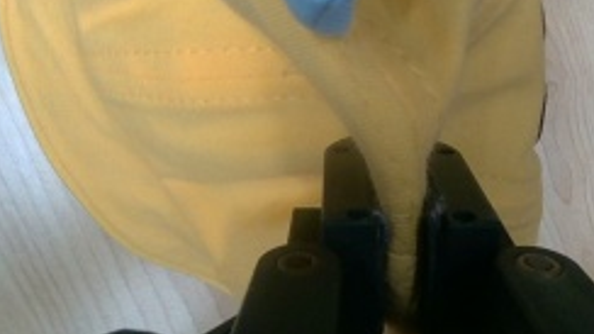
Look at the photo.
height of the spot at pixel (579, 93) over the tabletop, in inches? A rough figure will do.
0 inches

